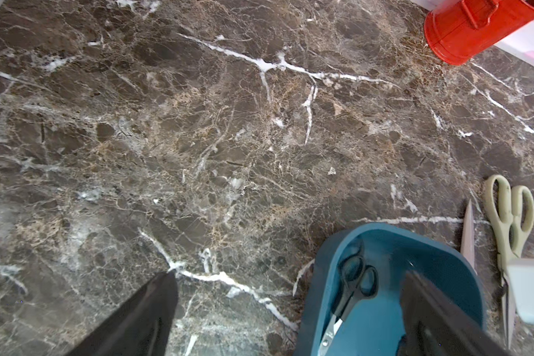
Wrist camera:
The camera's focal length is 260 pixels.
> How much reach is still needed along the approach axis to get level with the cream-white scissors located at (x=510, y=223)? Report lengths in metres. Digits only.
0.196
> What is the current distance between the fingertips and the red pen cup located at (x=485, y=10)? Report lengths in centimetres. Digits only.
37.7
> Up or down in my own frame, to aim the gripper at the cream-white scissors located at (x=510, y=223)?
down
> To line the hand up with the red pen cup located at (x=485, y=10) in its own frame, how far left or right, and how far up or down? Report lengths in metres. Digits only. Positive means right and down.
0.239, -0.080
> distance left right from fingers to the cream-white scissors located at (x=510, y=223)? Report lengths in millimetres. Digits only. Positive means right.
298
